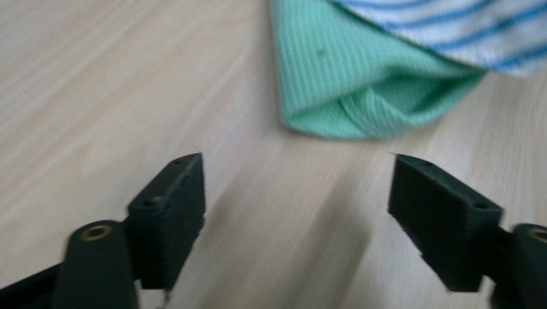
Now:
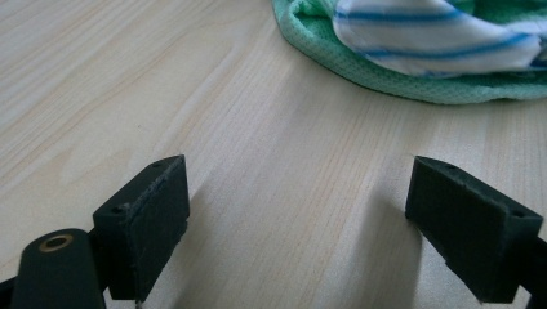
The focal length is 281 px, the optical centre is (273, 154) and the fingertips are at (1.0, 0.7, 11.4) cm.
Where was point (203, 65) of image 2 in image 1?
[214, 66]
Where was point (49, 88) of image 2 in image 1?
[68, 80]
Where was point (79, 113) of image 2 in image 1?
[97, 108]
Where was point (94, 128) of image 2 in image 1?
[112, 124]
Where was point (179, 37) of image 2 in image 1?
[192, 35]
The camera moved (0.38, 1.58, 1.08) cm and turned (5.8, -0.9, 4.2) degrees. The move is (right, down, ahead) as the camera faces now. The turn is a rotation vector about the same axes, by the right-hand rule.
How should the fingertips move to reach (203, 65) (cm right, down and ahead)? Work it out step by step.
Match in image 1: (214, 66)
Lens distortion: small
Without the rotation = (214, 66) rotated by (-5.8, 0.9, -4.2) degrees = (215, 101)
Parallax in y = 101 - 65 = 36 px
Pixels from centre = 101 - 154 = -53 px
Depth = (focal length × move down - pixels from centre × move ahead) / parallax = (281 × 1.58 - (-53) × 1.08) / 36 = (443.98 - (-57.24)) / 36 = 501.22 / 36 = 13.9 cm
Right of the camera = (x - centre x) × depth / focal length = (203 - 273) × 13.9 / 281 = -3.5 cm
Down from the camera = (y - centre y) × depth / focal length = (65 - 154) × 13.9 / 281 = -4.4 cm
Offset = (right, down, depth) - fingertips = (-3.5, -4.4, 13.9) - (1.0, 0.7, 11.4) = (-4.5, -5.1, 2.5) cm
Is that point where the fingertips would close? no
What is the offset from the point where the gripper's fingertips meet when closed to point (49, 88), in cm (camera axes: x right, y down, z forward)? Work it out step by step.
Match in image 1: (68, 80)
Lens distortion: small
Without the rotation = (68, 80) rotated by (-5.8, 0.9, -4.2) degrees = (75, 125)
Parallax in y = 125 - 88 = 37 px
Pixels from centre = 125 - 154 = -29 px
Depth = (focal length × move down - pixels from centre × move ahead) / parallax = (281 × 1.58 - (-29) × 1.08) / 37 = (443.98 - (-31.32)) / 37 = 475.3 / 37 = 12.8 cm
Right of the camera = (x - centre x) × depth / focal length = (49 - 273) × 12.8 / 281 = -10.2 cm
Down from the camera = (y - centre y) × depth / focal length = (88 - 154) × 12.8 / 281 = -3.0 cm
Offset = (right, down, depth) - fingertips = (-10.2, -3.0, 12.8) - (1.0, 0.7, 11.4) = (-11.2, -3.7, 1.4) cm
Is that point where the fingertips would close? no
